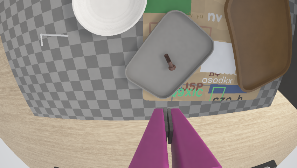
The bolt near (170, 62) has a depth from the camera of 26 centimetres.
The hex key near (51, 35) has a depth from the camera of 24 centimetres.
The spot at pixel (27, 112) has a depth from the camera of 149 centimetres.
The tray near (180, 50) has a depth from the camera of 26 centimetres.
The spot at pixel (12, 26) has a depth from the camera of 22 centimetres.
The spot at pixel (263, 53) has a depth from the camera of 25 centimetres.
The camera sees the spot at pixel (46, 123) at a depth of 157 centimetres.
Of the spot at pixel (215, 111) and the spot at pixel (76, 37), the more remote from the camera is the spot at pixel (215, 111).
